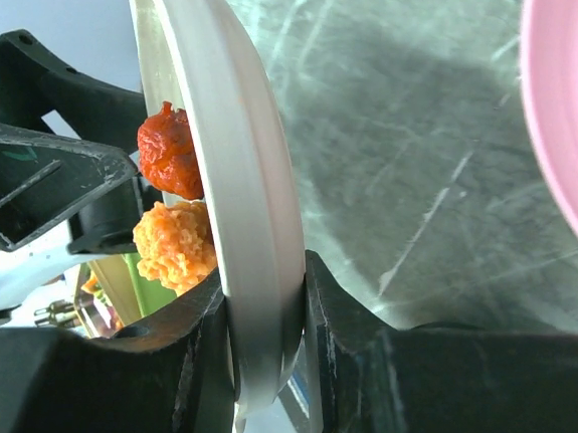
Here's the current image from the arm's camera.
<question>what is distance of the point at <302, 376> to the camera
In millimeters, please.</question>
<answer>353 millimeters</answer>
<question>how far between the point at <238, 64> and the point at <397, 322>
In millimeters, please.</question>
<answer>190 millimeters</answer>
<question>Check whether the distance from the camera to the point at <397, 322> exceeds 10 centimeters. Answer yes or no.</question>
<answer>Yes</answer>
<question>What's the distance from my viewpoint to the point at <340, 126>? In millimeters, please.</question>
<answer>249 millimeters</answer>
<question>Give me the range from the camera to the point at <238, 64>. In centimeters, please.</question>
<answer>9.8 centimeters</answer>
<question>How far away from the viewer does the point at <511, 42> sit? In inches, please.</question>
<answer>5.9 inches</answer>
